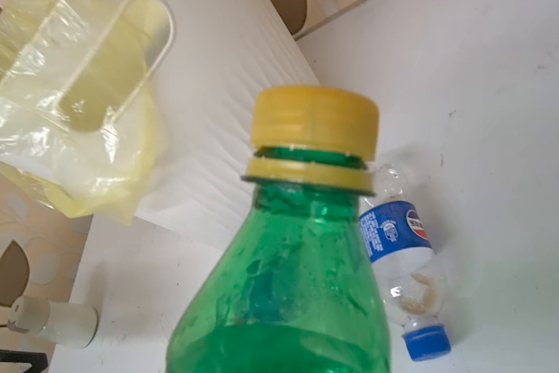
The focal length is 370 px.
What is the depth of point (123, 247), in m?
0.646
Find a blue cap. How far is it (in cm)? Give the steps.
Position in the image: (425, 341)
Edges: (407, 349), (447, 337)
Apparent span = √((447 - 407)² + (349 - 337)²) = 42 px
Physical span ≈ 3.0 cm
Depth = focal length · physical span / apparent span = 370 · 3.0 / 42 = 26.4 cm
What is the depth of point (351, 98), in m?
0.092
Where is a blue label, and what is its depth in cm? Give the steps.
Position in the image: (393, 230)
Edges: (384, 204), (399, 249)
Apparent span = √((399 - 384)² + (249 - 204)²) = 47 px
Physical span ≈ 3.6 cm
Depth = focal length · physical span / apparent span = 370 · 3.6 / 47 = 28.3 cm
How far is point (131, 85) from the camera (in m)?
0.221
